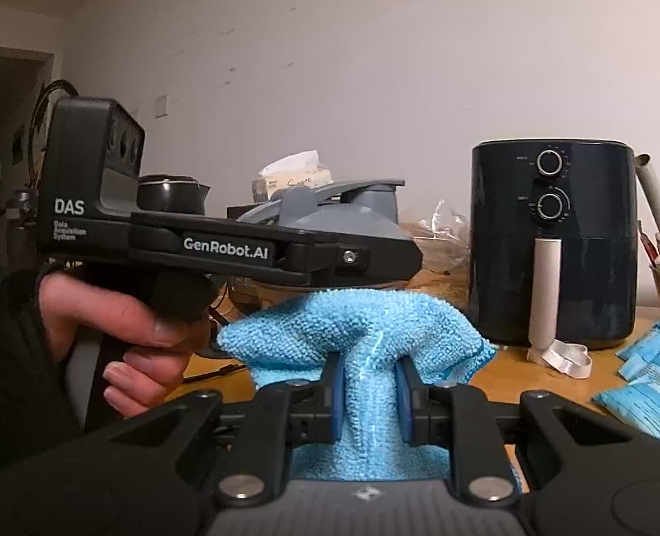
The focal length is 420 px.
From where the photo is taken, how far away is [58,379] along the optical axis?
204 mm

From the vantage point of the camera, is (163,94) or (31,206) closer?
(31,206)

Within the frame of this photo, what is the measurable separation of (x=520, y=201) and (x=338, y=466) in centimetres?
50.7

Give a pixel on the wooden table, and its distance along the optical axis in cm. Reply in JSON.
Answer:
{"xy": [539, 379], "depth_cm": 44.1}

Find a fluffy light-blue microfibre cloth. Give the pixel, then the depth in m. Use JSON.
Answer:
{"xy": [361, 326], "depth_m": 0.122}

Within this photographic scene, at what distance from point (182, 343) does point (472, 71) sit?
1.011 m

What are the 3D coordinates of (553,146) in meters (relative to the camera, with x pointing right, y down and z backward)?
(0.292, -0.161, -0.487)

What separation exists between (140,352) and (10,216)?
50.7 centimetres

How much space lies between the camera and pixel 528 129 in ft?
2.966

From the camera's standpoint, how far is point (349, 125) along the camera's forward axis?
1163 millimetres

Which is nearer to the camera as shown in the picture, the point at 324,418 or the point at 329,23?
the point at 324,418

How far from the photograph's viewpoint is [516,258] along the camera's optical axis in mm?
536

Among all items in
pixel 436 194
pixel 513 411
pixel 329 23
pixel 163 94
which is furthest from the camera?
pixel 163 94

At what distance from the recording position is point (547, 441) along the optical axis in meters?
0.065

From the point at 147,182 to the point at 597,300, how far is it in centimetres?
83.6

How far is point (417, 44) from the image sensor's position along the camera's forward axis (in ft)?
3.351

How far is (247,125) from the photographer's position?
1.367 m

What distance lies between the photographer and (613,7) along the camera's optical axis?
0.721m

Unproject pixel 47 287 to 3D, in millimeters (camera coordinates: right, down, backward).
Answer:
(-149, 11, -187)
